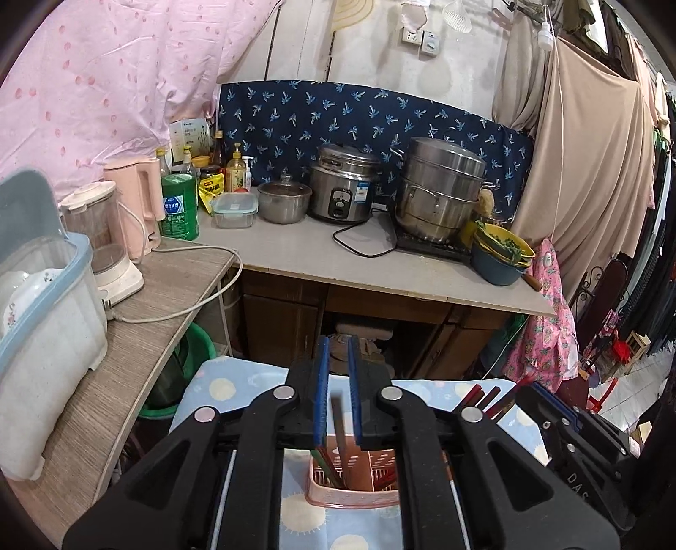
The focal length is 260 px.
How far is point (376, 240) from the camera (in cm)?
86.1
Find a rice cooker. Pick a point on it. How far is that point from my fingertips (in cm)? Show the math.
Where the fingertips would meet: at (338, 342), depth ≈ 13.1 cm
Rice cooker: at (343, 178), depth ≈ 81.0 cm
Forward = object depth - fingertip depth = 81.0 - 13.1 = 67.9 cm
Right of the fingertips ≈ 1.6 cm
Down from the fingertips ≈ -34.7 cm
Total distance = √(forward² + right² + down²) = √(67.9² + 1.6² + (-34.7)²) = 76.3 cm
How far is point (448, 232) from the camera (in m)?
0.809
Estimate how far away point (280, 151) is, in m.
1.047
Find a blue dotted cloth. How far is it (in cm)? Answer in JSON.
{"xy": [226, 383], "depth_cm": 39.0}
